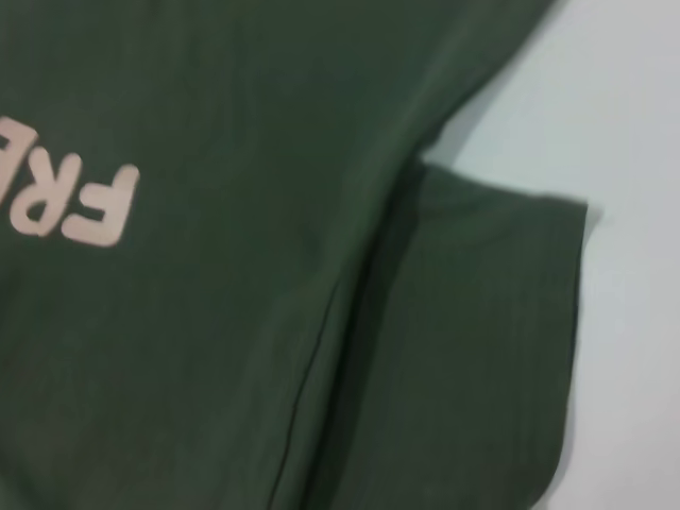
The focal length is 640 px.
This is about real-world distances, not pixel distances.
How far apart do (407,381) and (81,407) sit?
15.9cm

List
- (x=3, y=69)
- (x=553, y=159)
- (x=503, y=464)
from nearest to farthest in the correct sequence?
(x=503, y=464), (x=553, y=159), (x=3, y=69)

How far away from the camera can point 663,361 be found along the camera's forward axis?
0.949 ft

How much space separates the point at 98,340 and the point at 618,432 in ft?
0.824

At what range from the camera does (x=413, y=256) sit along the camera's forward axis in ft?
1.077

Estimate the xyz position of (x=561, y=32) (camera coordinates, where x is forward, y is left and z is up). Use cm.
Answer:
(37.1, -12.3, 12.9)

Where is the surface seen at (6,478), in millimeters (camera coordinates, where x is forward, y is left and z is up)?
(313, 164, -107)

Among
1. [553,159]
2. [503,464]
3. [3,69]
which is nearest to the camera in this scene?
[503,464]

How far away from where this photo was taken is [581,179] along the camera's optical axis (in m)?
0.333

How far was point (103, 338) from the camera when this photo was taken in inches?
13.04

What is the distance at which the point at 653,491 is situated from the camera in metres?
0.268

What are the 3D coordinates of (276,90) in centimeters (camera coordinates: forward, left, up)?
(38.4, 4.1, 9.9)

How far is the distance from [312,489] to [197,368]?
8.2 centimetres

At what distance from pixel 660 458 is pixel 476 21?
0.251 metres

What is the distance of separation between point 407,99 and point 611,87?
0.362 ft

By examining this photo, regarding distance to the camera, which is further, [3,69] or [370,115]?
[3,69]

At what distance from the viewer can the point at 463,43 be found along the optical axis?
14.68 inches

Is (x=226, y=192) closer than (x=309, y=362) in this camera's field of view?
No

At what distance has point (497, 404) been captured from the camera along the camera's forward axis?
0.292m

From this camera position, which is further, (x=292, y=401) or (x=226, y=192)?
(x=226, y=192)

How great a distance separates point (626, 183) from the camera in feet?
1.079

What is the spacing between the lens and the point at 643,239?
12.40 inches

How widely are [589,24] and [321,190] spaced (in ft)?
0.596
